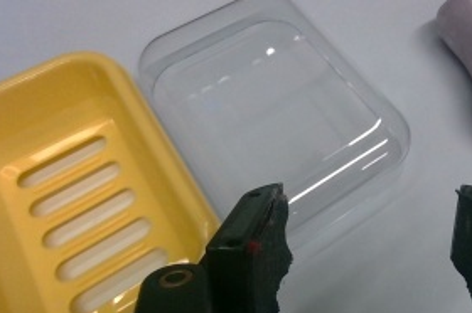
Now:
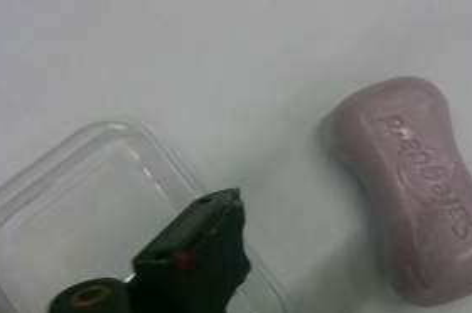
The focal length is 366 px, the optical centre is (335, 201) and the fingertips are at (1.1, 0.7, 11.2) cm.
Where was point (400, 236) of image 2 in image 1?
out of view
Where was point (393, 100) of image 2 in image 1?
out of view
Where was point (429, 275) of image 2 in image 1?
out of view
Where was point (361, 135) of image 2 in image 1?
[469, 10]
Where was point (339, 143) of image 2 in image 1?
[448, 23]
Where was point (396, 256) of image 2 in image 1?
out of view
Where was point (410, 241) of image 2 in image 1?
out of view
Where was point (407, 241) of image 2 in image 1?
out of view
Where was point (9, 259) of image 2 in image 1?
[168, 94]
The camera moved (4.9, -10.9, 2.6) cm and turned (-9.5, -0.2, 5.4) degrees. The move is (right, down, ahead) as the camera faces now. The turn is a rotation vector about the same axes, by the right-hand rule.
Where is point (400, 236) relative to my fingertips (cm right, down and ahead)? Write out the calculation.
Match in image 1: out of view, so can't triangulate
Depth by eye ≈ 13.6 cm
Right of the camera = (x - centre x) * depth / focal length = (400 - 335) * 13.6 / 366 = 2.4 cm
Down from the camera = (y - centre y) * depth / focal length = (236 - 201) * 13.6 / 366 = 1.3 cm
From the fingertips = (right, down, depth) - fingertips = (2.4, 1.3, 13.6) - (1.1, 0.7, 11.2) = (1.3, 0.6, 2.4) cm
Between the fingers? no
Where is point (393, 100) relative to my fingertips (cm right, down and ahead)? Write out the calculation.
Match in image 1: out of view, so can't triangulate
Depth by eye ≈ 14.6 cm
Right of the camera = (x - centre x) * depth / focal length = (393 - 335) * 14.6 / 366 = 2.3 cm
Down from the camera = (y - centre y) * depth / focal length = (100 - 201) * 14.6 / 366 = -4.0 cm
From the fingertips = (right, down, depth) - fingertips = (2.3, -4.0, 14.6) - (1.1, 0.7, 11.2) = (1.2, -4.7, 3.4) cm
Between the fingers? no
